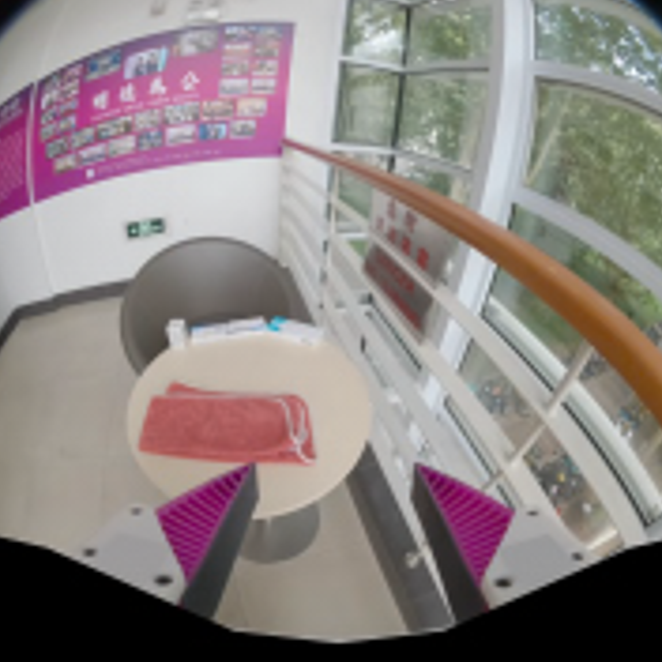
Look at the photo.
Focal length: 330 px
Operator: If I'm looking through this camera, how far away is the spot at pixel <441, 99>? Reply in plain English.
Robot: Relative to the camera, the spot at pixel <441, 99> sits at a depth of 1.85 m.
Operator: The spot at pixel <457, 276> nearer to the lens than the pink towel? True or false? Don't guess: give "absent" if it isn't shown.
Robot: False
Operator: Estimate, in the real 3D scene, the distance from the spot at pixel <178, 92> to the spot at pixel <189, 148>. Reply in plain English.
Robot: Straight-line distance, the spot at pixel <178, 92> to the spot at pixel <189, 148>: 0.50 m.
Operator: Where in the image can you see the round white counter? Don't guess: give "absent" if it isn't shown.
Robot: <257, 366>
